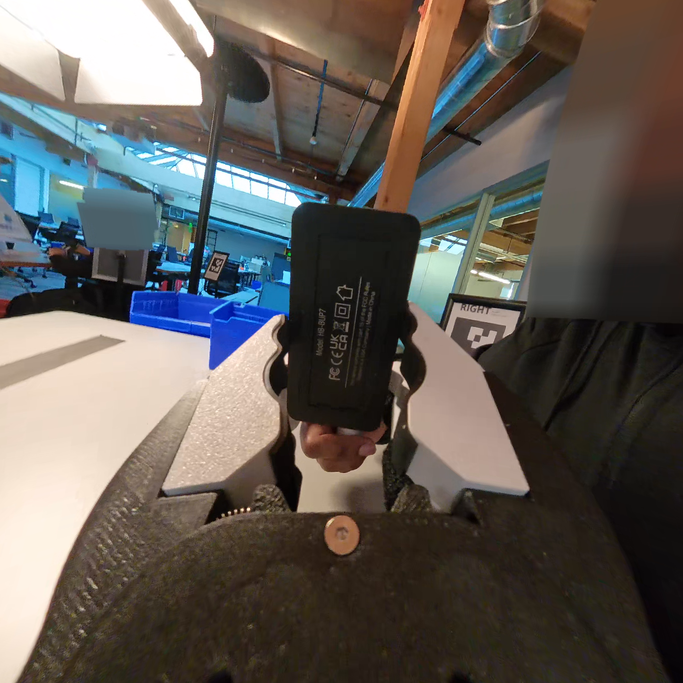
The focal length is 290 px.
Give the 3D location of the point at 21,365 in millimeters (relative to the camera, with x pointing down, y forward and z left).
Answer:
(31, 370, 412)

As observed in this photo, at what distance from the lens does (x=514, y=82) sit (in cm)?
264.1

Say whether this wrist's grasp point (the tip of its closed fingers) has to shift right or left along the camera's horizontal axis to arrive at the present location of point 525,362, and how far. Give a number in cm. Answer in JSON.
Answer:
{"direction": "right", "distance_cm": 24.6}

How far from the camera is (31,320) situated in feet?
1.739

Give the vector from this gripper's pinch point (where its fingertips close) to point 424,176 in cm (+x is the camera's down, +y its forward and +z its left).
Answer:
(-257.0, 434.1, -129.7)

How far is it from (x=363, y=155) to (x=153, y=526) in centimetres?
589.7

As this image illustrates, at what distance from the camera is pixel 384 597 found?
4.3 cm

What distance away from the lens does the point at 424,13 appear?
1.623 meters

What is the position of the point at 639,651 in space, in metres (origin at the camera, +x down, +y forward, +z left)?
(0.045, 0.041, -0.043)

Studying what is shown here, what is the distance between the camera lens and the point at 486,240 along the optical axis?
4.886 metres

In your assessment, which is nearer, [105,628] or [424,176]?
[105,628]

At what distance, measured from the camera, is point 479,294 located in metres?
4.091

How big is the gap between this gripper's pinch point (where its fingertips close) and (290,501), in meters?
0.191

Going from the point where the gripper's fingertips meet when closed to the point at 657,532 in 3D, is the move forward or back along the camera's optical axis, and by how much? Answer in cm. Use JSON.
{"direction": "forward", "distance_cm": 6.4}

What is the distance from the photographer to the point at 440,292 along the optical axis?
3832 millimetres

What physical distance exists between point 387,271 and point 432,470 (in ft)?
0.266

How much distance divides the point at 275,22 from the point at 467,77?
4.185 ft

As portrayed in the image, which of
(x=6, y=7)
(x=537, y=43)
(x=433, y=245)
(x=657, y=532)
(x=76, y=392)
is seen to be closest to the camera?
(x=657, y=532)

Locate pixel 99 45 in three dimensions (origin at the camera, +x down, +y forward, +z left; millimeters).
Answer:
(-458, 444, 375)

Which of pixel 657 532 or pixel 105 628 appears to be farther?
pixel 657 532

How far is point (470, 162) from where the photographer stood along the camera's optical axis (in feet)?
10.973

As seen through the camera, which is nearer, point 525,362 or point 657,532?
point 657,532

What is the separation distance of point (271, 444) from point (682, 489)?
317mm

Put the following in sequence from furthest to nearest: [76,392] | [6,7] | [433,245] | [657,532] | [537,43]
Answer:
[433,245], [537,43], [6,7], [76,392], [657,532]

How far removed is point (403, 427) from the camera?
7.5cm

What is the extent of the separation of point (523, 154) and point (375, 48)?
5.380ft

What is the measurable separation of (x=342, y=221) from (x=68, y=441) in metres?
0.324
